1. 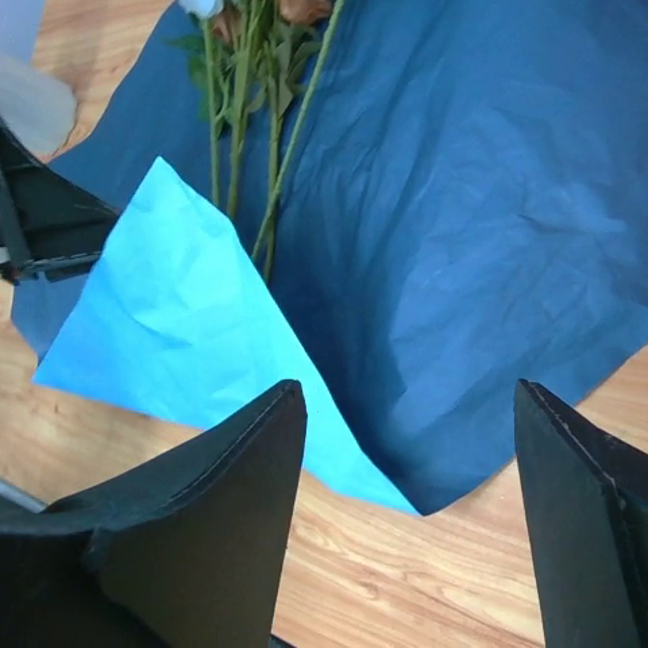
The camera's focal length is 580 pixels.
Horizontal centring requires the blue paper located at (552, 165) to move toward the left.
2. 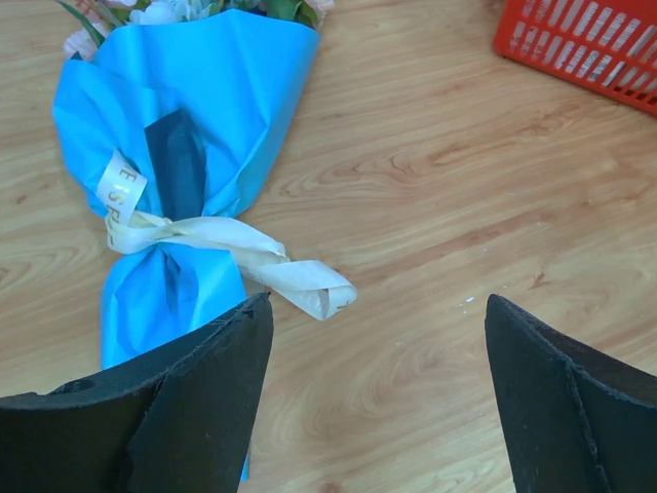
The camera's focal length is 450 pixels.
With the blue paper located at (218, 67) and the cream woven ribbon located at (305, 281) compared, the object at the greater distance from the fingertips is the blue paper.
